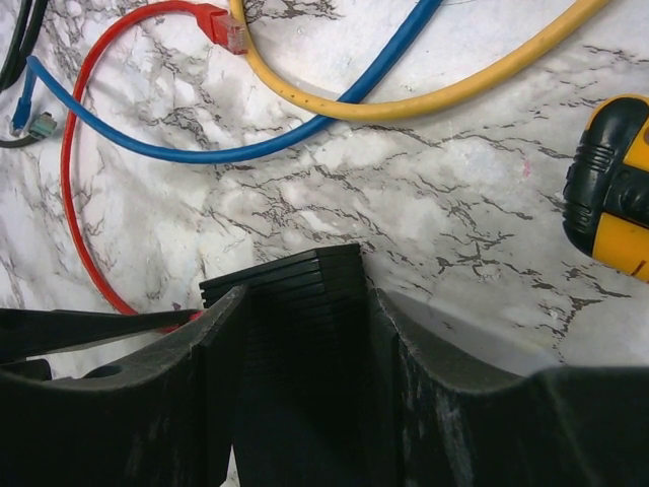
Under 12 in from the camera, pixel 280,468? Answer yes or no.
Yes

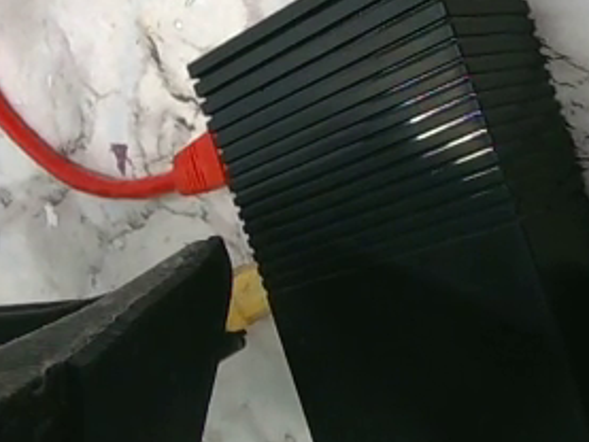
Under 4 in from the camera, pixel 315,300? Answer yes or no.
No

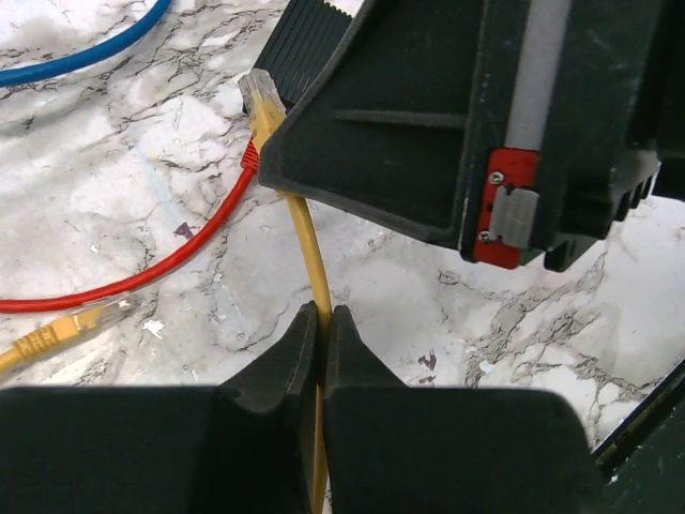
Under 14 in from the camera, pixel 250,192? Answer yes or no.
Yes

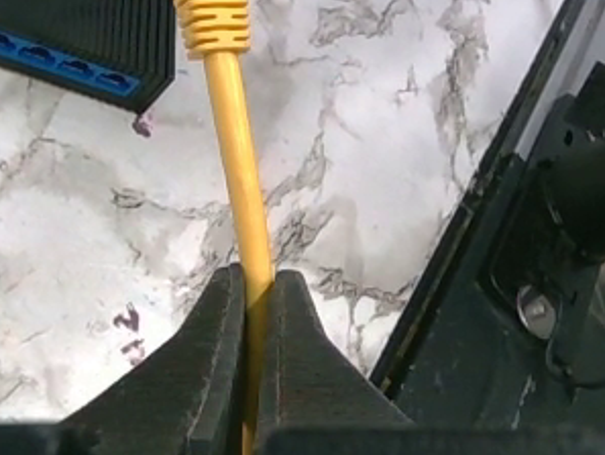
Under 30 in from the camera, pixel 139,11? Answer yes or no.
Yes

